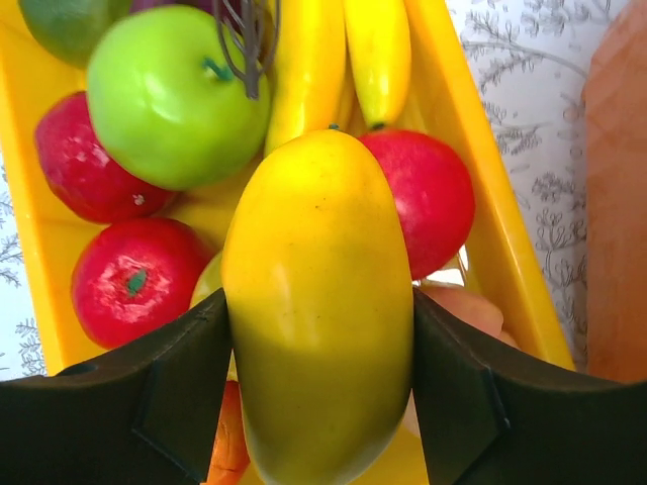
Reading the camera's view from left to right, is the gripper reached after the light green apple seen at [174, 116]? yes
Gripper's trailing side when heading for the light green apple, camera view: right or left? right
